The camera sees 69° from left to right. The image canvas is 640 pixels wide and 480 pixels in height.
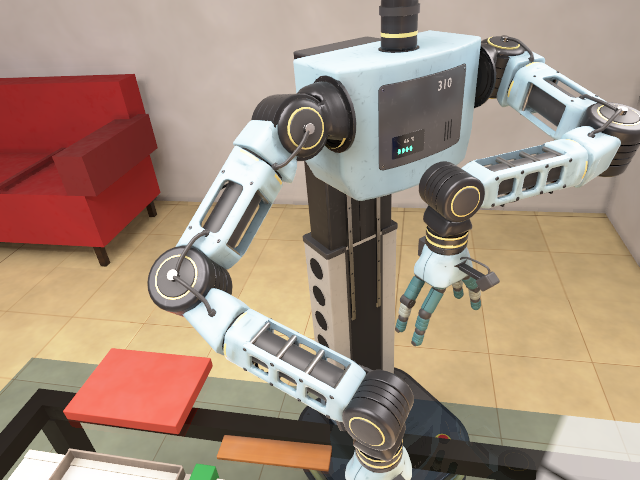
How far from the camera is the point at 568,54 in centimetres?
240.4

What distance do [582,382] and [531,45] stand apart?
167.8cm

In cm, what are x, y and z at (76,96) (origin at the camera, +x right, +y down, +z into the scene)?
(-144.6, -85.2, 276.5)

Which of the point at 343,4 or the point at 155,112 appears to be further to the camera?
the point at 155,112

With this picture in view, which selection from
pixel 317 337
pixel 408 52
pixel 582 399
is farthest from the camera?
pixel 582 399

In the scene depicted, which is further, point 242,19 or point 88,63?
point 88,63

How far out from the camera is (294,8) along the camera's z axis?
2.535m

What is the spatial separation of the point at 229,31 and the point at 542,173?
245.0cm

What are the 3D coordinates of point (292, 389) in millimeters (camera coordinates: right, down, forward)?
(-34, 185, 575)

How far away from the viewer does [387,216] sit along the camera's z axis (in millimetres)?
1119

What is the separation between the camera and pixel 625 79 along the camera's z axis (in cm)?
241.6

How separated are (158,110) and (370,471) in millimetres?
2912

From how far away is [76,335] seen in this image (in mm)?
2236

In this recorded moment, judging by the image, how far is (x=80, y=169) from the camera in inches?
92.16

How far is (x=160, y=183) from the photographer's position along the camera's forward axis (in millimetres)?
3329

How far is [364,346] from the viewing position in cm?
128.1

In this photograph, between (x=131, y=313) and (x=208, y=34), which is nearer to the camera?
(x=131, y=313)

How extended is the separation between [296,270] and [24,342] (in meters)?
1.362

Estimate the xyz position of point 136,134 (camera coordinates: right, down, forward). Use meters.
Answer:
(-1.078, -0.620, 2.735)

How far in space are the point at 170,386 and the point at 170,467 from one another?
0.181m

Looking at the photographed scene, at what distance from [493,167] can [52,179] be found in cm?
268.3

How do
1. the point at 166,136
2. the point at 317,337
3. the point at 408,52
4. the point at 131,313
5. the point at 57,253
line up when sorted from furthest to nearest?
the point at 166,136, the point at 57,253, the point at 131,313, the point at 317,337, the point at 408,52

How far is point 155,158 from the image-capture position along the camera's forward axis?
3223 mm
